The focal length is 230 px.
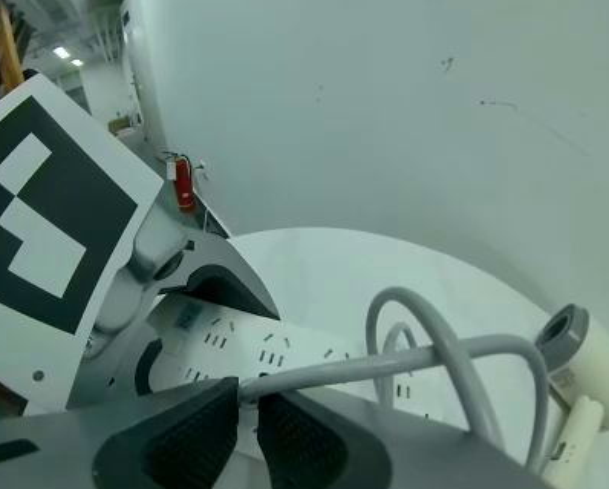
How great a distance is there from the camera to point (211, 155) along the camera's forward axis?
1084 millimetres

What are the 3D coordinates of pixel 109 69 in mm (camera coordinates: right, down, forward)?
(-2929, -2946, 2384)

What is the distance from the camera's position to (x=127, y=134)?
3.03m

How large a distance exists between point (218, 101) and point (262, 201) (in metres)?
0.46

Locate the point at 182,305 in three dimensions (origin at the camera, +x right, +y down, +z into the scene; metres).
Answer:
(-0.093, 0.047, 0.157)

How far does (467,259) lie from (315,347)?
29.3 centimetres

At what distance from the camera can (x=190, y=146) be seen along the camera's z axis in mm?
1309

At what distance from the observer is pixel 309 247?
0.28 m

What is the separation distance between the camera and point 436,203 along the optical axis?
0.34m

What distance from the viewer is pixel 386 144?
1.231 feet

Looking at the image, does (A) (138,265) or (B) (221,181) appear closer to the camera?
(A) (138,265)

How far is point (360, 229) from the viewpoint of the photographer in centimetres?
49.0

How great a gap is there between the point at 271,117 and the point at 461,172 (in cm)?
49.2

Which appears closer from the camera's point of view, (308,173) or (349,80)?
(349,80)

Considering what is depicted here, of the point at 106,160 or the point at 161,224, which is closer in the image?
the point at 106,160

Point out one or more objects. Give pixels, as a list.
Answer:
- smooth grey cord (400, 364)

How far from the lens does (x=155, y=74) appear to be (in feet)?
4.60

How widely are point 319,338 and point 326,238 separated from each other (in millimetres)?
157
